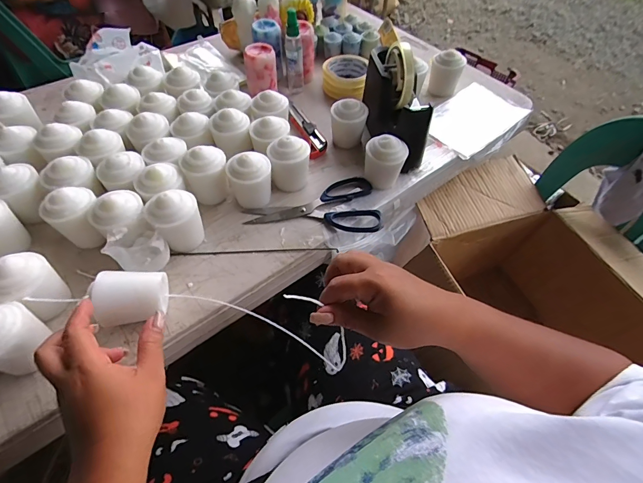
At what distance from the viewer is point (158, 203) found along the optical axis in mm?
394

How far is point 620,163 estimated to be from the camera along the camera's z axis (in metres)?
0.610

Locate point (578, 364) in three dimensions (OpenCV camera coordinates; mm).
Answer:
(235, 112, 322)

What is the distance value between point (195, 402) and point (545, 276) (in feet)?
2.289

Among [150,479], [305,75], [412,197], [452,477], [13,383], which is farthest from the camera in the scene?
[305,75]

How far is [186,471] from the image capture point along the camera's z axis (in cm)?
42.1

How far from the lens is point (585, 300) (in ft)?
2.190

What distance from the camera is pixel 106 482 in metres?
0.242

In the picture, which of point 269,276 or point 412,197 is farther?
point 412,197

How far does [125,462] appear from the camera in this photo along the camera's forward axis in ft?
0.817

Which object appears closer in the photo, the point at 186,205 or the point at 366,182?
the point at 186,205

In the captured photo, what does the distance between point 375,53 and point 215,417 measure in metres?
0.592

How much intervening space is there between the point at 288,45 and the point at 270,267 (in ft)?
1.342

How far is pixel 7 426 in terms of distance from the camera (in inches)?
12.82

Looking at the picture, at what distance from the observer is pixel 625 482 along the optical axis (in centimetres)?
18.6

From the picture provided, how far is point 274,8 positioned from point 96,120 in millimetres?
400

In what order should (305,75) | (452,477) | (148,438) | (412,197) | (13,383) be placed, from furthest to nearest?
(305,75)
(412,197)
(13,383)
(148,438)
(452,477)

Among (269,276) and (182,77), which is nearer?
(269,276)

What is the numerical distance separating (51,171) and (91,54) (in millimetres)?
291

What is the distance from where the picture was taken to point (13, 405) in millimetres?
335

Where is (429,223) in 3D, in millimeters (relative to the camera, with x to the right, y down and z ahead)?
(189, -32, 616)

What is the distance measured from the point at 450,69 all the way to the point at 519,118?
14.8cm

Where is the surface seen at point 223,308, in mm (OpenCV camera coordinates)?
(-113, 77, 406)
